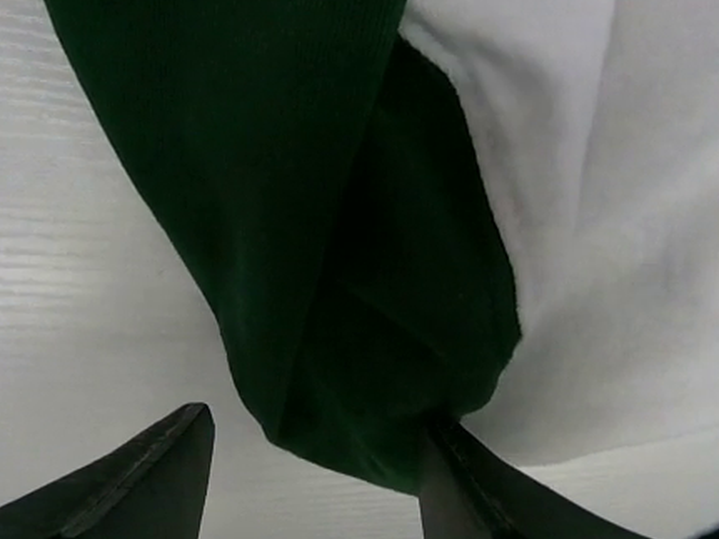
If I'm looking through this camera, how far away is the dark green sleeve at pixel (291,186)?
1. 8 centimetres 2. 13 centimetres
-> 2
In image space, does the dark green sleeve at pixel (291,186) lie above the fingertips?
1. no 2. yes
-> 2
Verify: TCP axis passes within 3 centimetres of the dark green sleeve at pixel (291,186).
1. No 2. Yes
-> 1
